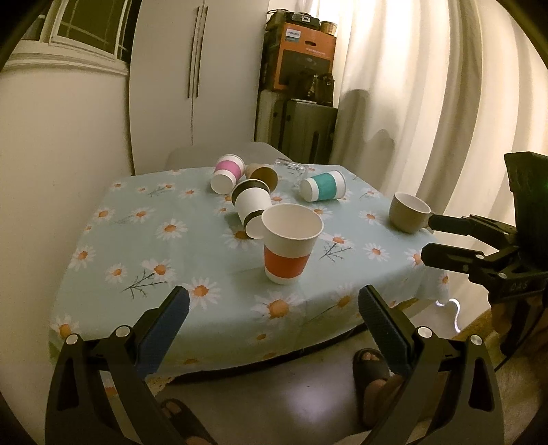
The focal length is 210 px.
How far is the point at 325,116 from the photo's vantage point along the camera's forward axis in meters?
1.18

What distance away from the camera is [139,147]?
4.249 feet

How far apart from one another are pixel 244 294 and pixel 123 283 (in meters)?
0.18

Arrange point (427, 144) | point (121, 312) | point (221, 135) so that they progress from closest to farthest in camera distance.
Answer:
point (121, 312)
point (427, 144)
point (221, 135)

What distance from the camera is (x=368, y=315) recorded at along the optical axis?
0.10 m

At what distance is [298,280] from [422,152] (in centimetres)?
92.4

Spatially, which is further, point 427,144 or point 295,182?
point 427,144

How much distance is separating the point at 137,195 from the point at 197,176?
176mm

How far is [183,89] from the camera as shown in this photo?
1.18 metres

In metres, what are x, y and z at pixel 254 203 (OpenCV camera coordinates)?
(-0.034, -0.042, 0.341)

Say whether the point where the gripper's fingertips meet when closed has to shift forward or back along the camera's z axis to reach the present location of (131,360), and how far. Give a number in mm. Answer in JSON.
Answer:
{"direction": "back", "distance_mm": 80}

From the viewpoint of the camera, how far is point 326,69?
1.16 metres

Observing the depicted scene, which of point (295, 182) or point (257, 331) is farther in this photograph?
point (295, 182)

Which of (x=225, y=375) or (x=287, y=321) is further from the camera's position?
(x=225, y=375)

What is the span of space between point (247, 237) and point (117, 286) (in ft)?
0.74

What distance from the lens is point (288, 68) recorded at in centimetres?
111.3

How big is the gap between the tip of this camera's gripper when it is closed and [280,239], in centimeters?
9.8

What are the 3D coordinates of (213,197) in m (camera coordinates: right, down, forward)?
(-0.138, -0.073, 0.459)

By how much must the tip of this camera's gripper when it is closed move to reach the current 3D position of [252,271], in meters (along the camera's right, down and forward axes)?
(-0.031, 0.025, 0.164)

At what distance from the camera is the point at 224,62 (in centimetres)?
115.8

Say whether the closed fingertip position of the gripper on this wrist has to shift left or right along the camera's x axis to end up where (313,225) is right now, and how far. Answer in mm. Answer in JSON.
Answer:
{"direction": "right", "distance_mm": 48}

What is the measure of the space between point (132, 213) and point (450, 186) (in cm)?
110.8

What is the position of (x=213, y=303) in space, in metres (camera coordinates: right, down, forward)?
(-0.076, 0.091, 0.244)

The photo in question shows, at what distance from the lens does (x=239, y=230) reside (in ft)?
1.21

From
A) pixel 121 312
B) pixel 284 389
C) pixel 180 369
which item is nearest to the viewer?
pixel 121 312

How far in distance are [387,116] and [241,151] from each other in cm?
82.4

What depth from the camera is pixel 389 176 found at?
1.03m
